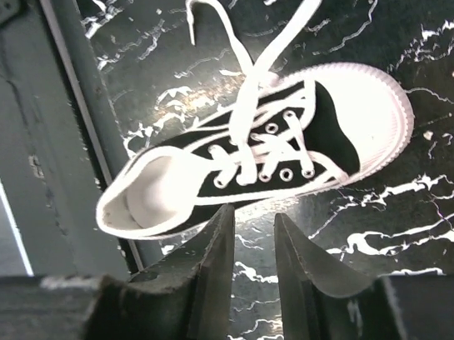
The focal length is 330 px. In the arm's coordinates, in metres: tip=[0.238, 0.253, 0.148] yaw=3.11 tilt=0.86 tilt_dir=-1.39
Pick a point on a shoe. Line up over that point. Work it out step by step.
Shoe: at (315, 129)
Going straight down, the gripper lands at: (279, 200)
Offset right in the picture: about 0.023 m
Offset up in the picture: about 0.050 m
Picture right, in the arm's axes = (cos(yaw), sin(yaw)) = (cos(3.11), sin(3.11)) = (-1.000, 0.032)
Picture up, in the arm's axes = (-sin(yaw), cos(yaw)) = (-0.032, -1.000)
Move = offset right * picture right + offset up * picture up = 0.023 * (-1.000, 0.032) + 0.050 * (-0.032, -1.000) = (-0.025, -0.049) m
New position = tip + move = (0.238, 0.253) + (-0.025, -0.049) = (0.213, 0.204) m
Distance to move = sqrt((-0.025)^2 + (-0.049)^2) = 0.055 m
Lined up before the move (within 0.02 m)? 0.055 >= 0.02, so no
